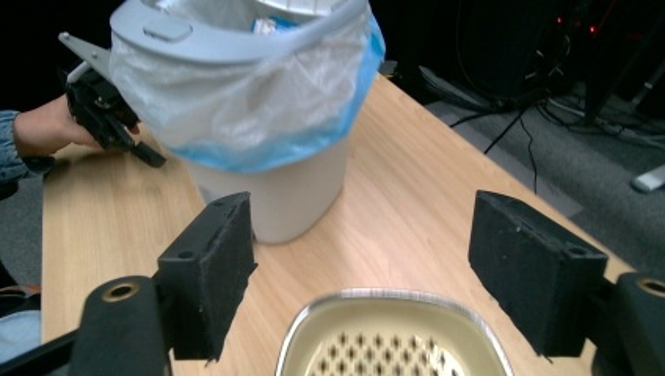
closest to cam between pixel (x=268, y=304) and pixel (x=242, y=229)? pixel (x=242, y=229)
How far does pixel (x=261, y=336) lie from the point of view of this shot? approx. 34.2 cm
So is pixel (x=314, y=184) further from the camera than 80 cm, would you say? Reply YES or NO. NO
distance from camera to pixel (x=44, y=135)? approx. 43.6 cm
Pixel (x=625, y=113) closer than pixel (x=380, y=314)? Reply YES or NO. NO
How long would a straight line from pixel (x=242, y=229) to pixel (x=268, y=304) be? approx. 30.2 cm
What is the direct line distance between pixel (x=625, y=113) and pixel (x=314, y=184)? approx. 205.6 cm
